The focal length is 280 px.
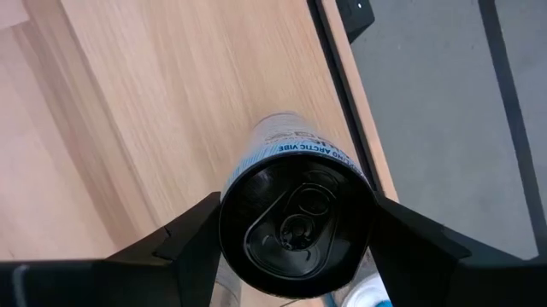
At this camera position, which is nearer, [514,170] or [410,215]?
[410,215]

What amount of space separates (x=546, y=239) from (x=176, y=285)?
6.254ft

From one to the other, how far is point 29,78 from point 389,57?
116.9cm

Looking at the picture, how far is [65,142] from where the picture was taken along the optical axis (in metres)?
0.28

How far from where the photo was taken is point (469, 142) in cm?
122.5

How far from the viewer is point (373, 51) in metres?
1.12

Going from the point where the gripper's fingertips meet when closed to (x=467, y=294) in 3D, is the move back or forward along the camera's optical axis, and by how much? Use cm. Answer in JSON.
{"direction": "back", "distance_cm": 5.4}

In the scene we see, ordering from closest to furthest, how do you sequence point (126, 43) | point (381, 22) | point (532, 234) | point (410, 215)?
point (410, 215), point (126, 43), point (381, 22), point (532, 234)

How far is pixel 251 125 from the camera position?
26.1 centimetres

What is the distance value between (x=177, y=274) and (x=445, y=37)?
1424 millimetres

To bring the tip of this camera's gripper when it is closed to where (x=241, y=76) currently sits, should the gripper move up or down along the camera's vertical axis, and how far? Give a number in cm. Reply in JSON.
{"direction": "up", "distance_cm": 9.0}

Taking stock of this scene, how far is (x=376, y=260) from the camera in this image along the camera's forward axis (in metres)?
0.09

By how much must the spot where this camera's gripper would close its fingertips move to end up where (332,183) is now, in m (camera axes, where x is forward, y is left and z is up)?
(-0.011, -0.011, 0.008)

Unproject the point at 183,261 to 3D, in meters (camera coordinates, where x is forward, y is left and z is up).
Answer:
(0.065, 0.021, -0.025)

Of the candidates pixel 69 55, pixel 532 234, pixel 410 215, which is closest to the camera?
pixel 410 215

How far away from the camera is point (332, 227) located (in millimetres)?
100

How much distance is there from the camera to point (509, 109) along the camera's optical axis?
123.6 cm

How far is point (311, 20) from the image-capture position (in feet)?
0.84

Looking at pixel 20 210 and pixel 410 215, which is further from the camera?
pixel 20 210

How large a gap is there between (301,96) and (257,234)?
18.9cm

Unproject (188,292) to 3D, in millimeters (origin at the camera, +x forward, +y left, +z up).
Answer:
(69, 21, -35)

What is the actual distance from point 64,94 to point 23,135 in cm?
5.8

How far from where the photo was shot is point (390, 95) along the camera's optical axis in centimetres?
115.3

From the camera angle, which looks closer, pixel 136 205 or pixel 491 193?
pixel 136 205

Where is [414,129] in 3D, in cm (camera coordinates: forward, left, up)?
(118.3, -61.3, 10.8)

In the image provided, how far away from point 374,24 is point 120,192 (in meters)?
1.15

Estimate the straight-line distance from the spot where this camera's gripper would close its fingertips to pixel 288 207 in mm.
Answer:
11
